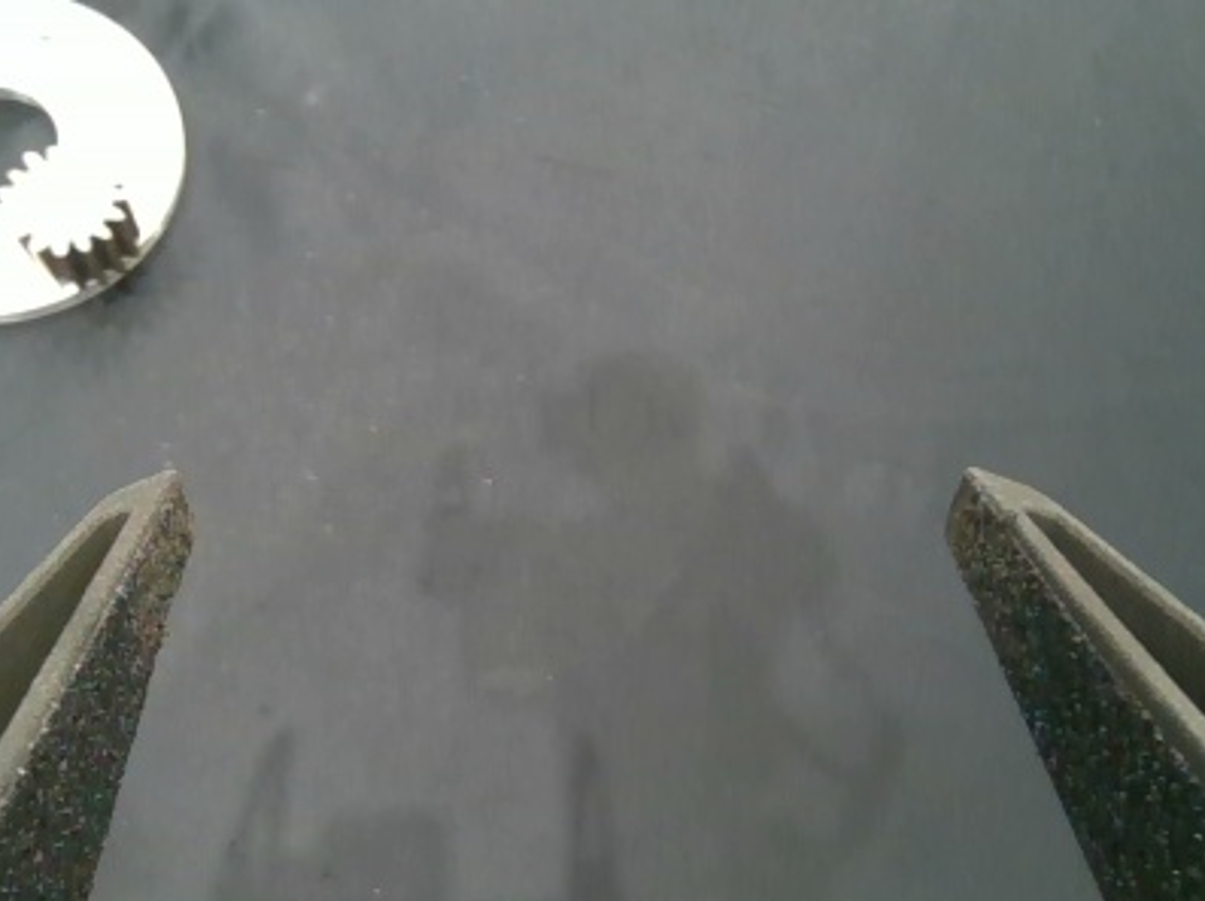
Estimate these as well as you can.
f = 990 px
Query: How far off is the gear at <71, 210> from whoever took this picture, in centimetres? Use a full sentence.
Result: From the lens, the gear at <71, 210> is about 34 centimetres away.
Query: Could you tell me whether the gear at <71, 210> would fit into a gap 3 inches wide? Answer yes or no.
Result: yes
